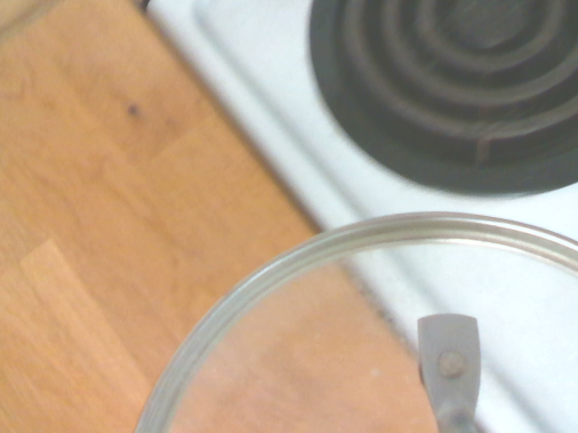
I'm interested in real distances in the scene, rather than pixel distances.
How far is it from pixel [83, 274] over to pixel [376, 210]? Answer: 5.7 inches.
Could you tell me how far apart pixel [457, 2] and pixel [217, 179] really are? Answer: 5.9 inches.
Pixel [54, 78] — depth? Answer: 14.3 inches.
